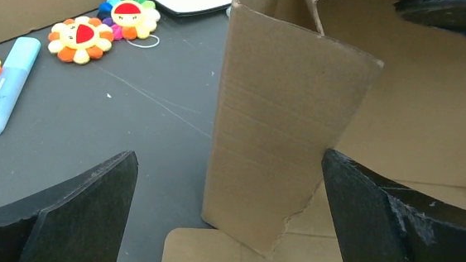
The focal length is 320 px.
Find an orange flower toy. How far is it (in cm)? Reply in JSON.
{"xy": [83, 38], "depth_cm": 34.3}
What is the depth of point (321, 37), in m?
0.114
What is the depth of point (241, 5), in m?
0.123
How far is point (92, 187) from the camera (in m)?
0.103
